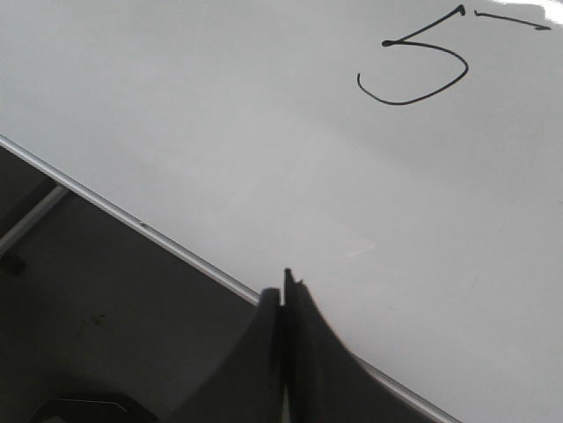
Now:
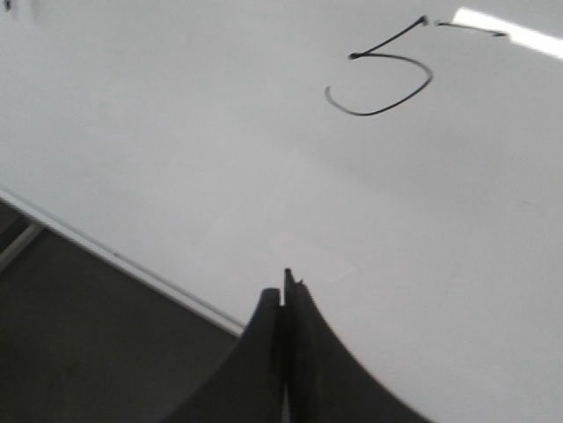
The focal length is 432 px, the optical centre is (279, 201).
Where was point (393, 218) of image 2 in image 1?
[417, 209]
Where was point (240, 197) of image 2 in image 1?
[264, 178]
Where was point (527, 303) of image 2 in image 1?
[546, 299]
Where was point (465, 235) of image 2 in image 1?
[489, 229]
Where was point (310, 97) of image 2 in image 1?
[340, 83]
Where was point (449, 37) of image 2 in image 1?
[488, 28]
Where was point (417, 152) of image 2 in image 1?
[446, 144]
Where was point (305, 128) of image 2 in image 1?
[333, 113]
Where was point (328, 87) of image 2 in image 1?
[359, 74]
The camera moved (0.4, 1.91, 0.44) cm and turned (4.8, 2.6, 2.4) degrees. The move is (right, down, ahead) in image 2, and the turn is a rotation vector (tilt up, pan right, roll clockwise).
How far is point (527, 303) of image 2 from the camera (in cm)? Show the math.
In image 1: (546, 299)
Lens distortion: small
With the camera's turn undone = (546, 299) rotated by (-4.8, -2.6, -2.4) degrees = (530, 324)
Disparity in y = 324 - 303 = 21 px
Pixels from centre = 324 - 201 = 123 px
Depth = (focal length * move down - pixels from centre * move ahead) / disparity = (432 * 1.91 - 123 * 0.44) / 21 = (825.12 - 54.12) / 21 = 771 / 21 = 36.7 cm
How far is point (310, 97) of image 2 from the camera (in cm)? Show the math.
In image 1: (340, 83)
Lens distortion: small
With the camera's turn undone = (340, 83) rotated by (-4.8, -2.6, -2.4) degrees = (315, 120)
Disparity in y = 120 - 97 = 23 px
Pixels from centre = 120 - 201 = -81 px
Depth = (focal length * move down - pixels from centre * move ahead) / disparity = (432 * 1.91 - (-81) * 0.44) / 23 = (825.12 - (-35.64)) / 23 = 860.76 / 23 = 37.4 cm
